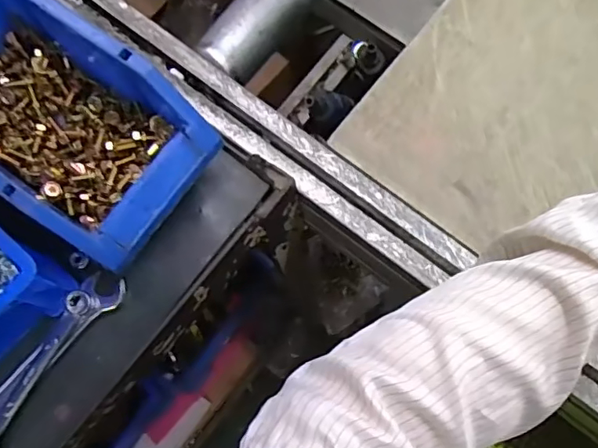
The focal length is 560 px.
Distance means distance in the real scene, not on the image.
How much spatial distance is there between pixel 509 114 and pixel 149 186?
26.2 cm

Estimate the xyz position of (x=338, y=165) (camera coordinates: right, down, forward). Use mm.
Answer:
(31, -41, 422)

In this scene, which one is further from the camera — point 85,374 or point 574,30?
point 574,30

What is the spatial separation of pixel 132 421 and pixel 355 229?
432 millimetres

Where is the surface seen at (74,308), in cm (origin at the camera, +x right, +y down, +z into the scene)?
(-14.6, 5.8, 38.4)

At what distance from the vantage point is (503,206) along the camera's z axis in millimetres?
403

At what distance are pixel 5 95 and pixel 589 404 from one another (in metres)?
0.445

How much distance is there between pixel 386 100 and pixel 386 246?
0.113 meters

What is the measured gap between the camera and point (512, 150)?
0.413 meters

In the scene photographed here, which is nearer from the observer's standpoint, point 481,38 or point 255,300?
point 481,38

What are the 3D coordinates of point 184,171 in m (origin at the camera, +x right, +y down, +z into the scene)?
(-0.072, -0.032, 0.385)

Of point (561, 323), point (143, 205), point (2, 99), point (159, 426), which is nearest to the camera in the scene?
point (561, 323)

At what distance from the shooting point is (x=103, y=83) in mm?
423

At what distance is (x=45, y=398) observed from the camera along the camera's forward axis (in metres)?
0.375

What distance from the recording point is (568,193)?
0.398m

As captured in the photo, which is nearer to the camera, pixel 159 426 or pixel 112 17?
pixel 112 17

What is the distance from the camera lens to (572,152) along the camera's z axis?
0.409m

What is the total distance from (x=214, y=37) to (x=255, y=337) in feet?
1.399

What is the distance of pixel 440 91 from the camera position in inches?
16.97

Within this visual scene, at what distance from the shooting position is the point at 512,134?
0.418m

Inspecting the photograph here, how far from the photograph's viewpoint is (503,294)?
10.46 inches

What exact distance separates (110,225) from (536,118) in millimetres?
309

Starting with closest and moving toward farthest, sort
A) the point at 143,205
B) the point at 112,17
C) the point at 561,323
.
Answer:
the point at 561,323, the point at 143,205, the point at 112,17
